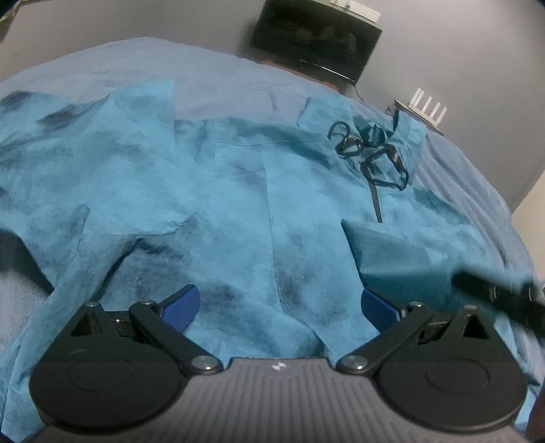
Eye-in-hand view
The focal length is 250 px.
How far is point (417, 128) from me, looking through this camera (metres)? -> 0.505 m.
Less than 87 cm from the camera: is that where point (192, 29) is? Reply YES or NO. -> NO.
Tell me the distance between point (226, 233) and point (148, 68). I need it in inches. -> 21.1 in.
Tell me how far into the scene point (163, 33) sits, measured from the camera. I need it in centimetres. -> 147.8 cm.
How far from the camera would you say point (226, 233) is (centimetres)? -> 24.7 cm.
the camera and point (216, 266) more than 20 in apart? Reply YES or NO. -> NO.
